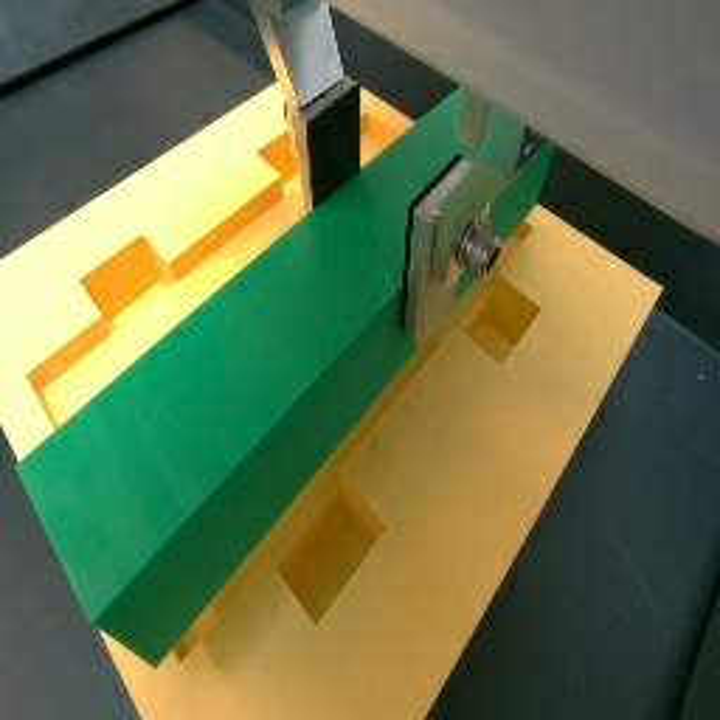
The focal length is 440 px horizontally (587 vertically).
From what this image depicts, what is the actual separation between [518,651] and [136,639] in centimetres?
14.9

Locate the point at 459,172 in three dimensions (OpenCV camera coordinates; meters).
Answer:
(0.027, -0.035, 0.110)

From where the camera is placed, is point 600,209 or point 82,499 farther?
point 600,209

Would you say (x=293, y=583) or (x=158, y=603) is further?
(x=293, y=583)

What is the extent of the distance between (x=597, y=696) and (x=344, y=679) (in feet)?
0.371

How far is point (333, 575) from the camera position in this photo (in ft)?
0.525

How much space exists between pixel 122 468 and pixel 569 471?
199mm

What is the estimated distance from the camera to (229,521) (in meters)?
0.106

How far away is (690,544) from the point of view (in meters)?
0.199

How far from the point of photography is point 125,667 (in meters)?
0.128

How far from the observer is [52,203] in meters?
0.305

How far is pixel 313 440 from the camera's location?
0.123m

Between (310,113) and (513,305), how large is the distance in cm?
12.1

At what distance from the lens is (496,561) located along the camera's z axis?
142 mm

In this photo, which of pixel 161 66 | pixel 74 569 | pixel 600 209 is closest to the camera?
pixel 74 569

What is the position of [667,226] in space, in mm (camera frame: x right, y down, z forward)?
(177, -56, 243)

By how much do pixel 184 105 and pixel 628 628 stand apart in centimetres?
39.6

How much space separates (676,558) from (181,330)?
0.724ft

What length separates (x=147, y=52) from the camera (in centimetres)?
40.2

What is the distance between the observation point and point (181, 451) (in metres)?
0.100

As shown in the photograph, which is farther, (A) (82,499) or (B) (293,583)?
(B) (293,583)

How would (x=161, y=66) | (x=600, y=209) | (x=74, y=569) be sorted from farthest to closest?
(x=161, y=66) → (x=600, y=209) → (x=74, y=569)

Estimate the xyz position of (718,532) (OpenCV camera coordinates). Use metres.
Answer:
(0.170, 0.060, 0.202)
